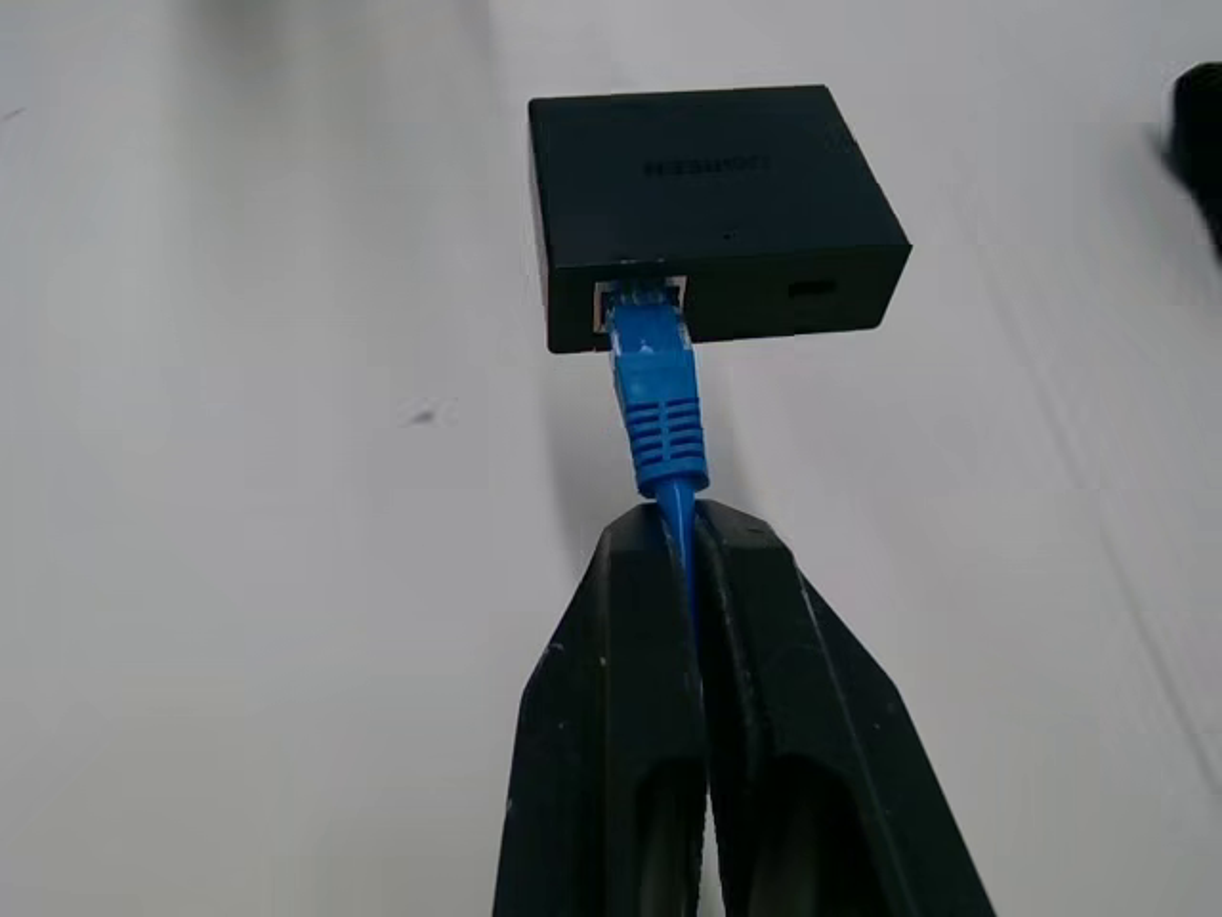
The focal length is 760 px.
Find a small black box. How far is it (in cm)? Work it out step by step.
Location: (739, 195)
Edge pixels: (540, 227), (884, 200)
Apparent size = √((884 − 540)² + (227 − 200)²) = 345 px
Actual size ≈ 5.5 cm
Distance from the camera = focal length × actual size ÷ apparent size = 760 × 5.5 ÷ 345 = 12.1 cm
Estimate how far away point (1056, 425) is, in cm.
27.4
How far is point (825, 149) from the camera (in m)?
0.124
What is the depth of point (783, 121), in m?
0.127
